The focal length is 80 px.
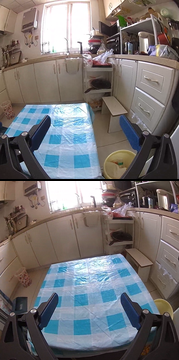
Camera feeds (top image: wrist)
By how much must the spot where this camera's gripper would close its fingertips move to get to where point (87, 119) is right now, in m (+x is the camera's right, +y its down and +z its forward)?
(-0.007, 0.123, 0.317)

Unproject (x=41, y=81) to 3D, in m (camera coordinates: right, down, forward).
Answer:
(-0.734, -0.127, 1.149)

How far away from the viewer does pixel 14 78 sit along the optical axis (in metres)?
1.012

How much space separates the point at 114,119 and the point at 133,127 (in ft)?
2.480

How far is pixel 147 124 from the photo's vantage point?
48.7 cm

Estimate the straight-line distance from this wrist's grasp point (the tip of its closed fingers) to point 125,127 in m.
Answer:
0.062

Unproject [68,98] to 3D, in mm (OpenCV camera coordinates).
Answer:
(-333, 135, 1308)

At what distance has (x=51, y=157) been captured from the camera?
0.219 metres

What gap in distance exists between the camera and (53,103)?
130.3 centimetres

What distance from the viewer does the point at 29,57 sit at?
139.7 cm

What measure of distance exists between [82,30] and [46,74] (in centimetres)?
123.6

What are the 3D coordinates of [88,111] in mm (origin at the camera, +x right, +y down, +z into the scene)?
(-4, 137, 514)

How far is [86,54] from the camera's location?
1010 mm

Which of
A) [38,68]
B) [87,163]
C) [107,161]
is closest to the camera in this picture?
[87,163]

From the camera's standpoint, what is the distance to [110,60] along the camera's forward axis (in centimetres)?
111.5

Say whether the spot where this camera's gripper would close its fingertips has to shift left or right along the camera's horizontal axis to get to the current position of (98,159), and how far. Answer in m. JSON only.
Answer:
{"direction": "right", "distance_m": 0.040}

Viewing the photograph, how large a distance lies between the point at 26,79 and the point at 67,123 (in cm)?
117.0

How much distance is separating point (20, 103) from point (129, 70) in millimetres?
1794

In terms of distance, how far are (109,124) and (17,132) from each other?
0.785 metres

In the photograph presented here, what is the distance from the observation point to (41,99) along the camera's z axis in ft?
4.105

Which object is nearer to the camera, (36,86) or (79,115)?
(79,115)

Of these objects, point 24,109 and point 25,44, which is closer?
point 24,109

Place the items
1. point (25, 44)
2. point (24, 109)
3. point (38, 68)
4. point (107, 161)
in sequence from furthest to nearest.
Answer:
point (25, 44), point (38, 68), point (24, 109), point (107, 161)

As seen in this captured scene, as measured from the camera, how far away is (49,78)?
3.789 ft

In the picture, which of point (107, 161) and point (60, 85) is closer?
point (107, 161)

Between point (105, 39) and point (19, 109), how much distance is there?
2141 mm

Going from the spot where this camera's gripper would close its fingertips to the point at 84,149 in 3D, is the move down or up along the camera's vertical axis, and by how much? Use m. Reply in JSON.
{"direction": "down", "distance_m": 0.189}
